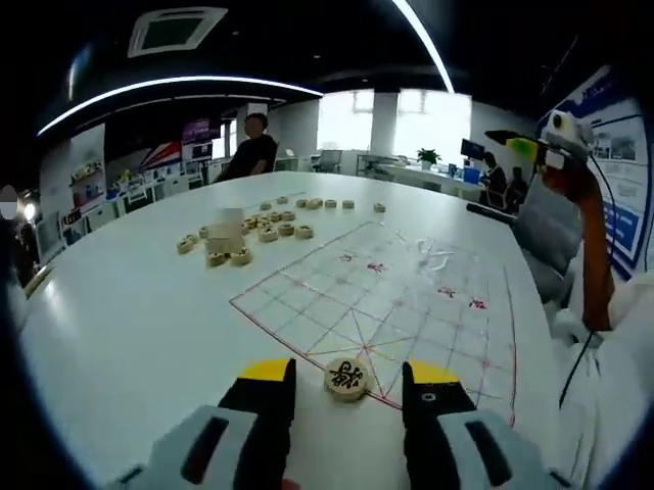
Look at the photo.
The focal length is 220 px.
(1) Depth of pixel (475, 140) from the viewer? Measure in centimetres.
Solution: 327.6 cm
(2) Which one is deeper in the image, pixel (202, 230) or pixel (515, 293)?
Solution: pixel (202, 230)
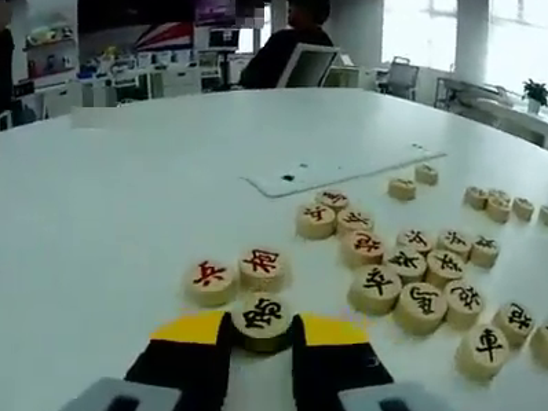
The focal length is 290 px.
(3) Depth of pixel (441, 378) from the viewer? Measure in centimetres.
Solution: 9.7 cm
(4) Which one is deeper in the image, pixel (101, 219) or pixel (485, 85)?
Solution: pixel (485, 85)
